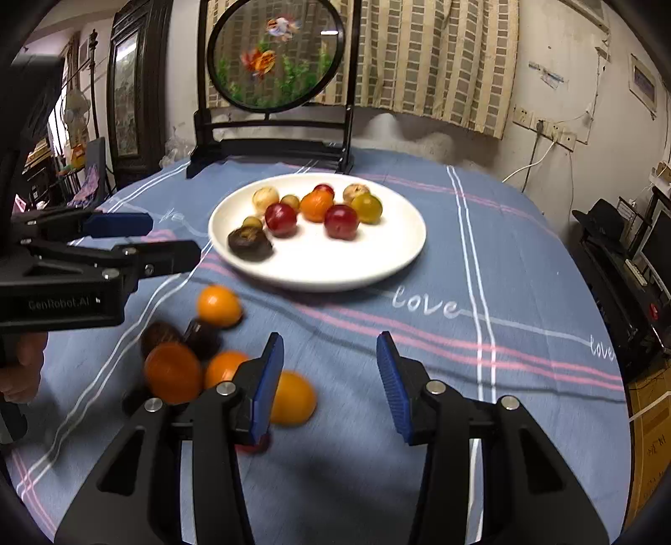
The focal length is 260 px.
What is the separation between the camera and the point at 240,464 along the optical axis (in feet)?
0.401

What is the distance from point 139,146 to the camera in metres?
1.101

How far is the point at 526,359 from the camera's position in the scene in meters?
0.172

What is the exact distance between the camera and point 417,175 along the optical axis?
1.545 feet

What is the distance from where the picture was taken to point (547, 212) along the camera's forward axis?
0.854 m

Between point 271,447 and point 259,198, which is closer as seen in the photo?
point 271,447

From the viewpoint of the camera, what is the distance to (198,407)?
6.2 cm

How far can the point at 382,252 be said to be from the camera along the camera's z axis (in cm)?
28.3

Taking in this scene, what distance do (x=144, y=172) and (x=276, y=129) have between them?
2.974ft

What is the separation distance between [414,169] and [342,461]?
0.526 m

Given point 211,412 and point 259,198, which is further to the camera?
point 259,198

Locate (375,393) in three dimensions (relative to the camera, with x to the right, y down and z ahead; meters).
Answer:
(0.030, 0.084, 0.165)

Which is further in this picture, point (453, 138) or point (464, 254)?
point (453, 138)

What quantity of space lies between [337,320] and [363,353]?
0.128 ft

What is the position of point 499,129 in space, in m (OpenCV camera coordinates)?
(0.603, -0.519, 0.674)

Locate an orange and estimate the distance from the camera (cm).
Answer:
(294, 398), 13.5 cm

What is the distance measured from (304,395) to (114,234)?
174 mm

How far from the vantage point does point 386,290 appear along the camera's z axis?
0.247 m
